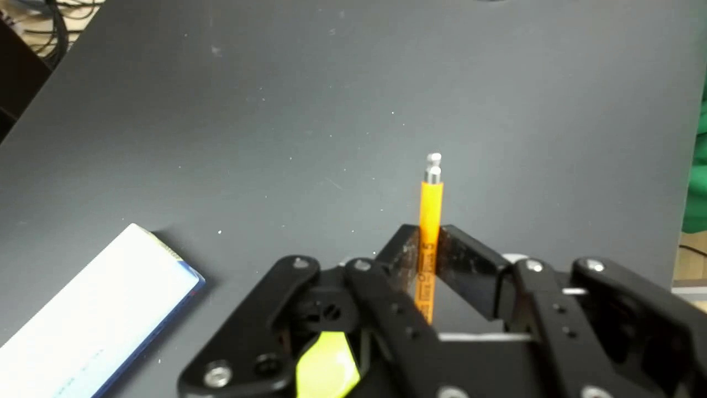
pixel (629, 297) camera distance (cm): 10.9
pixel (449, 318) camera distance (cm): 9.4
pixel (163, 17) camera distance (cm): 42.7
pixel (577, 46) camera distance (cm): 53.4
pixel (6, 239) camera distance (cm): 35.1
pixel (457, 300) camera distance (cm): 14.2
